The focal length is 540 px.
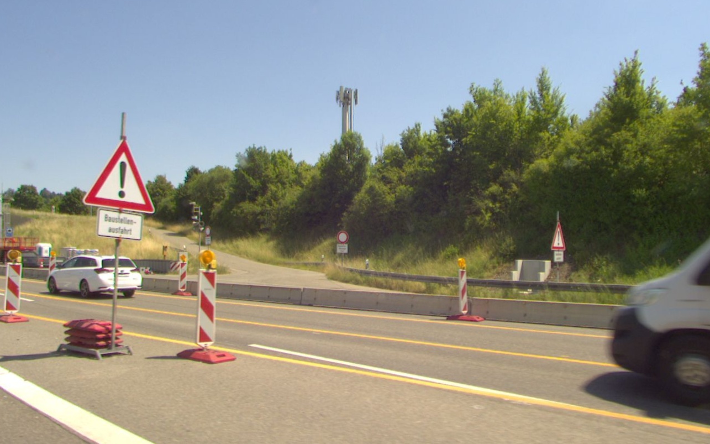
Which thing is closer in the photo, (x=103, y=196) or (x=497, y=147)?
(x=103, y=196)

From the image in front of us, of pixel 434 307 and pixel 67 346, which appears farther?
pixel 434 307

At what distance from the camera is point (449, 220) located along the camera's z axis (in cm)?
3530

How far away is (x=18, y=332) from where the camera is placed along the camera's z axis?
1033 centimetres

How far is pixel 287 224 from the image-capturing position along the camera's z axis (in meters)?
60.2

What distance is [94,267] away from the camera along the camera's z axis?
18.8 m

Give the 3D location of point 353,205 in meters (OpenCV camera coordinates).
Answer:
(-0.15, -1.57, 54.53)

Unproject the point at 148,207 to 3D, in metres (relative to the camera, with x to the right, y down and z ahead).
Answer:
(-3.24, -0.21, 8.57)

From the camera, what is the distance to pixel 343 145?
5340cm

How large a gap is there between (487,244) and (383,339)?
69.9 feet

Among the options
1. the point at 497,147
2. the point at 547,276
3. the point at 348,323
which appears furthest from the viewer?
the point at 497,147

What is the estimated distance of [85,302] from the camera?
17248 mm

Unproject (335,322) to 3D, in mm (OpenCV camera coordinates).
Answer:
(-457, 2326, 13027)

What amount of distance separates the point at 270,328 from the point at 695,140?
65.2 ft

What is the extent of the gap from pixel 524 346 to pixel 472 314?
4629 mm

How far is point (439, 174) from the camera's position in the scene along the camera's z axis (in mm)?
37671

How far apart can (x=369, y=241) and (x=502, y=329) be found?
33.9 meters

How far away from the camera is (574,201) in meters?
26.4

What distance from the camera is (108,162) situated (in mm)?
8091

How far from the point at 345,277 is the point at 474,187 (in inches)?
468

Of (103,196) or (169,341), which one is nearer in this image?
(103,196)

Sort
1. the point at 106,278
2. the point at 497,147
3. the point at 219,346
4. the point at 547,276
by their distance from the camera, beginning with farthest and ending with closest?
the point at 497,147 → the point at 547,276 → the point at 106,278 → the point at 219,346

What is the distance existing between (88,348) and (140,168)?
272 cm
